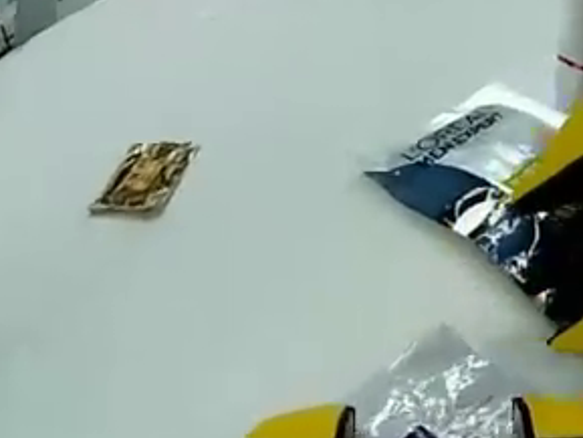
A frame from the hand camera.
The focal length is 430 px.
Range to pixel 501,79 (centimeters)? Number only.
24.7

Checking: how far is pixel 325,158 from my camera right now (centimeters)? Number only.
23.1

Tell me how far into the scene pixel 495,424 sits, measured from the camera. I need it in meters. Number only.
0.119

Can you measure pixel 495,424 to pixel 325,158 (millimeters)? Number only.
159

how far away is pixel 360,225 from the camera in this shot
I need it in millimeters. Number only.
193

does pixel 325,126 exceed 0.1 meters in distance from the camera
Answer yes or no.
yes

